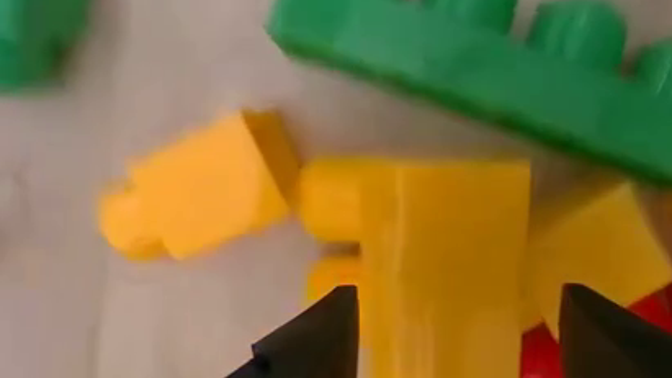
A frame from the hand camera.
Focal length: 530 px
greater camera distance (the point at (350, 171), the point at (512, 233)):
point at (350, 171)
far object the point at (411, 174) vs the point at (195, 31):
point at (195, 31)
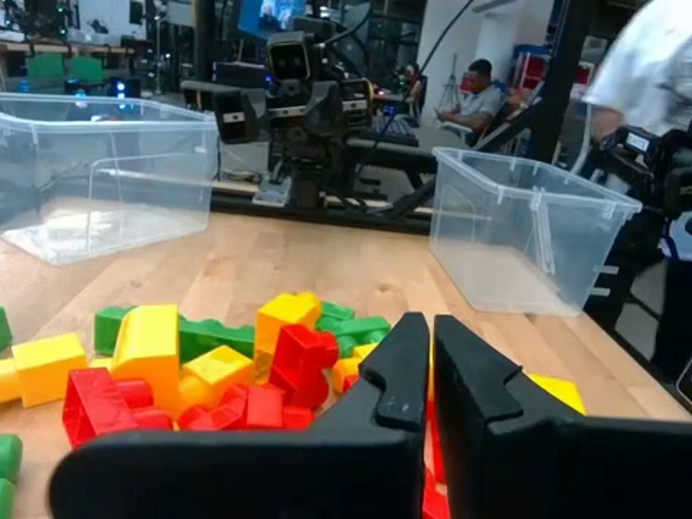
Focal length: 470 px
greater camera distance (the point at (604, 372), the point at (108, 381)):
point at (604, 372)
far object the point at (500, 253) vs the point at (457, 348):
point at (500, 253)
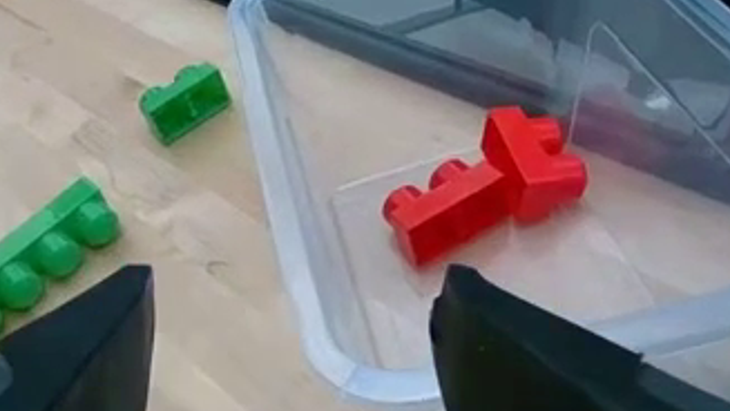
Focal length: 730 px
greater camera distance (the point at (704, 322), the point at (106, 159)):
point at (106, 159)
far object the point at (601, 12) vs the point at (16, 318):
point at (16, 318)
